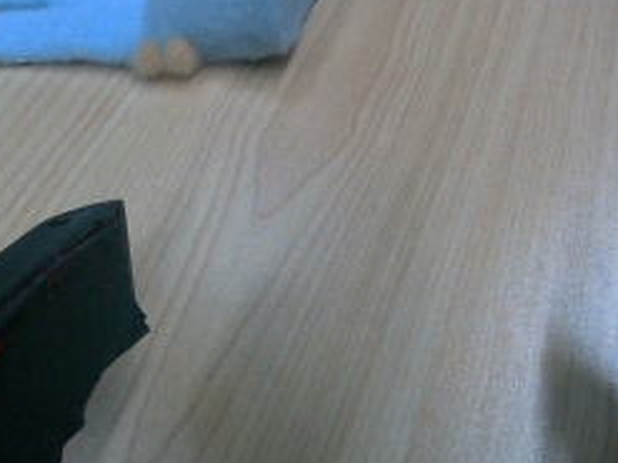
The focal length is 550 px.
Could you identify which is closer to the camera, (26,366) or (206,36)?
(26,366)

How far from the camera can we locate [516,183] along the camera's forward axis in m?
0.128

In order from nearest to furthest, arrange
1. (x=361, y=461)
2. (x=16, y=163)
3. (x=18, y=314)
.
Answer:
(x=18, y=314) → (x=361, y=461) → (x=16, y=163)

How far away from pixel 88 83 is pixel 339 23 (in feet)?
0.252

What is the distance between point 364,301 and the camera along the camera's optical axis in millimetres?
118

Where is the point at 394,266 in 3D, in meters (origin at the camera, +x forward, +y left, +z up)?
(0.121, -0.019, -0.008)

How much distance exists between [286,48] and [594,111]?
0.275ft

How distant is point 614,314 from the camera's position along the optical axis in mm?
110

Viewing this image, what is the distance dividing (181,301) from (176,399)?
21mm

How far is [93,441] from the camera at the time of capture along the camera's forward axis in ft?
0.361

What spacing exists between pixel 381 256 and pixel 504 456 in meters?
0.047

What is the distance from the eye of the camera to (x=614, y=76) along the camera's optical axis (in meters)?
0.141

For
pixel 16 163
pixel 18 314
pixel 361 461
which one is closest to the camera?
pixel 18 314

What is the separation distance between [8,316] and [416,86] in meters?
0.116

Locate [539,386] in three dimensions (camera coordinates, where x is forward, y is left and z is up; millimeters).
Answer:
(105, -45, -30)

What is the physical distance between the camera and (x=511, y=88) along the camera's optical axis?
0.143 m

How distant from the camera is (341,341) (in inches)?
4.50

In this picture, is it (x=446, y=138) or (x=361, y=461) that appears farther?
(x=446, y=138)

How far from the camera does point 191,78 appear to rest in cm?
15.9

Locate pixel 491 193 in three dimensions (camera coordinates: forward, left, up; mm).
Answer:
(128, -44, 9)

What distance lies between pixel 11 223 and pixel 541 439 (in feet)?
0.428

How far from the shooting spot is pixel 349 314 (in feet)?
0.383

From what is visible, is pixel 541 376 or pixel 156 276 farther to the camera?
pixel 156 276
